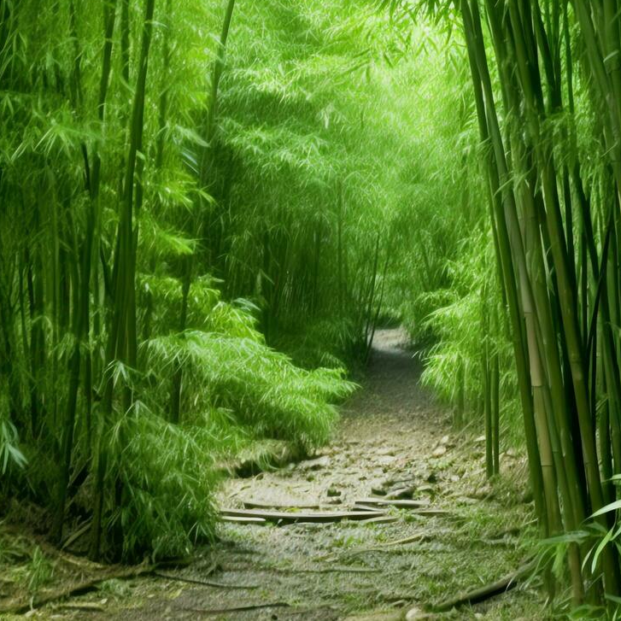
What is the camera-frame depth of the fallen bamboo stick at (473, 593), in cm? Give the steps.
Opposite edges: (429, 611), (533, 566)
Physical size across the line of sight ≈ 34.2 cm
Size in pixels = √((533 − 429)² + (611 − 566)²) = 113 px
Focal length ≈ 1020 px
Distance from the camera = focal length × physical size ÷ size in pixels = 1020 × 34.2 ÷ 113 = 308.7 cm
